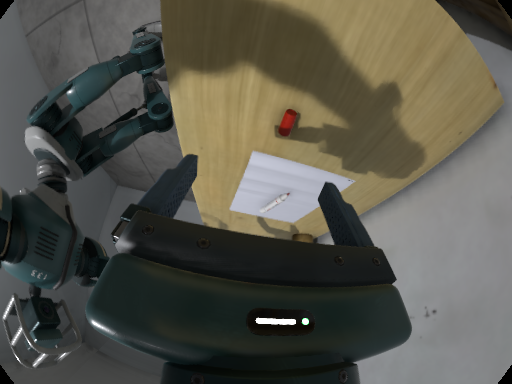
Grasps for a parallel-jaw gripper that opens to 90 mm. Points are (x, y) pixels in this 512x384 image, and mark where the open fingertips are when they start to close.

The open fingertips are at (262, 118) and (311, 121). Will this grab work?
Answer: Yes

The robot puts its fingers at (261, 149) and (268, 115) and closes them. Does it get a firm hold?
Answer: No

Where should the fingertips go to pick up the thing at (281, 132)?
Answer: [[273, 117], [300, 123]]

